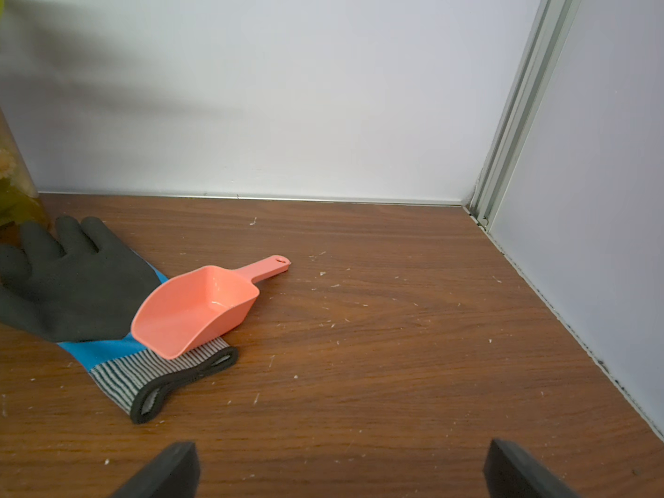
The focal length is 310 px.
Test: the coral scoop width greater than 3.3 centimeters? Yes
The coral scoop is how far from the camera in centimetres? That's 25.1 centimeters.
Tell me the distance from the viewpoint to the black glove. (Unit: centimetres) Roughly 26.6 centimeters from the viewpoint.
